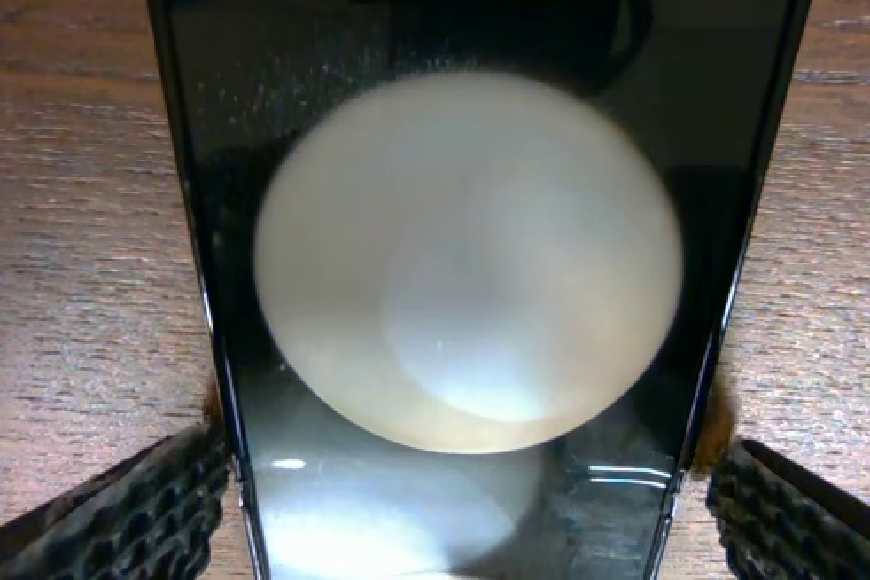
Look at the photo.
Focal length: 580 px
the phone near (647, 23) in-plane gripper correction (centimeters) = right 2.0, then up 6.8
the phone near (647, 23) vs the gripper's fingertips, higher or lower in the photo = higher
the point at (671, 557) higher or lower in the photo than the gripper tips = lower
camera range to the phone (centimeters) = 6.7
